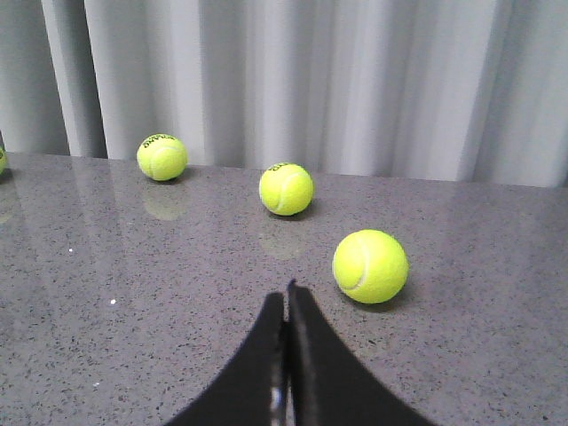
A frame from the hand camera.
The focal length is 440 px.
[INFO] the Wilson tennis ball @ (161, 155) distance from viewpoint (m): 0.602
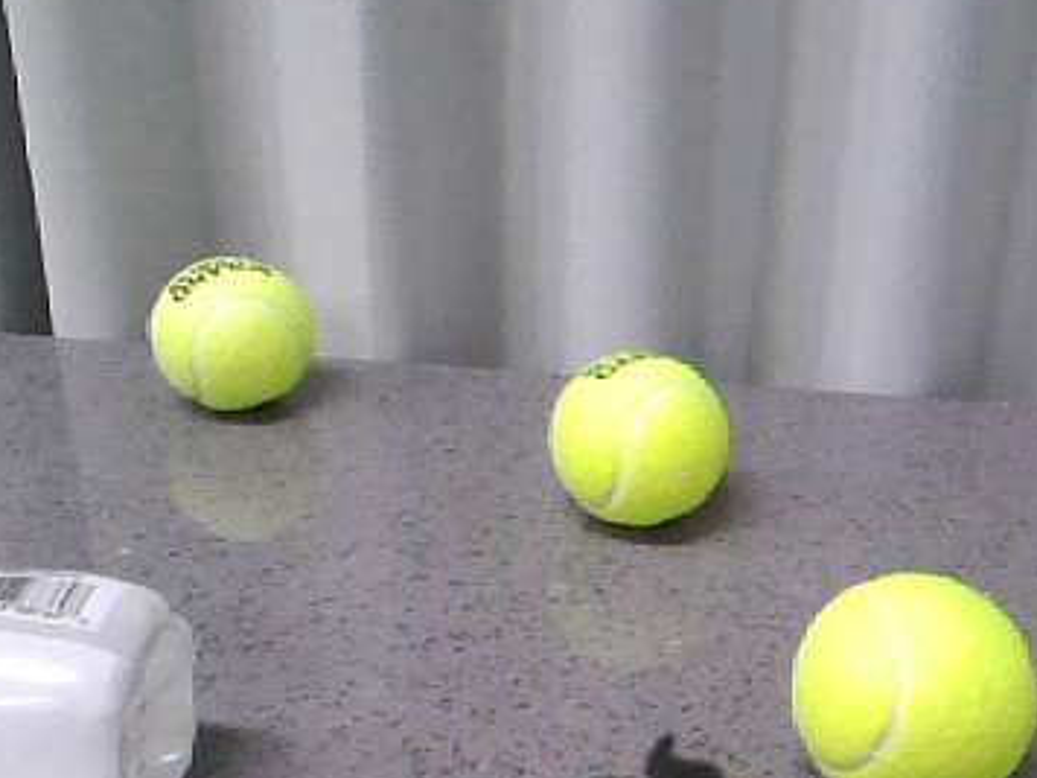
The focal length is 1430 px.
[INFO] the Wilson tennis ball @ (639, 423) distance from viewpoint (m): 0.522
